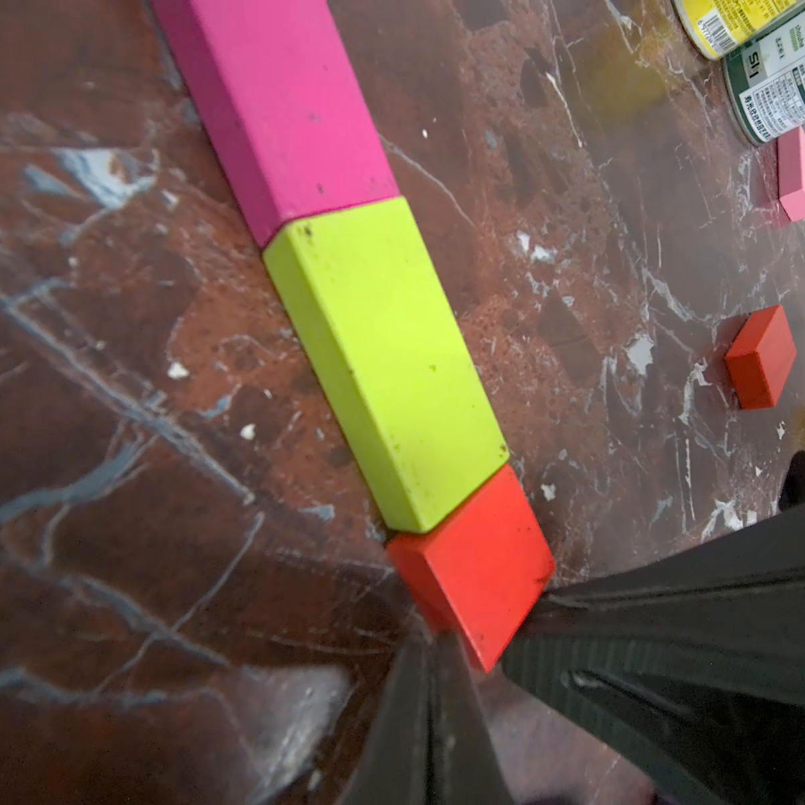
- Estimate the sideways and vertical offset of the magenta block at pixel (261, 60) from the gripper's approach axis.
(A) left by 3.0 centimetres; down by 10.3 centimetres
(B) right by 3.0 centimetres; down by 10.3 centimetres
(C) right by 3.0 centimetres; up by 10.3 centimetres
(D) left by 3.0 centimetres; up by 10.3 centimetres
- (D) left by 3.0 centimetres; up by 10.3 centimetres
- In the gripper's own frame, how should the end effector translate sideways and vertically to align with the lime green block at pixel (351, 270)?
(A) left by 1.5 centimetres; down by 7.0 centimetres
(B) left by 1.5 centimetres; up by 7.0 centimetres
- (B) left by 1.5 centimetres; up by 7.0 centimetres
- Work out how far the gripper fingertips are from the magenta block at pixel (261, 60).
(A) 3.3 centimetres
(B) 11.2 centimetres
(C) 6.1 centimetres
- (B) 11.2 centimetres
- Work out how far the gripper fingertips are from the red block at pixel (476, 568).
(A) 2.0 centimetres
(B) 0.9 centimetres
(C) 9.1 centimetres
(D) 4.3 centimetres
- (A) 2.0 centimetres
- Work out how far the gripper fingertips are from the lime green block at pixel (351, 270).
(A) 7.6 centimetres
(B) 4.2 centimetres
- (A) 7.6 centimetres
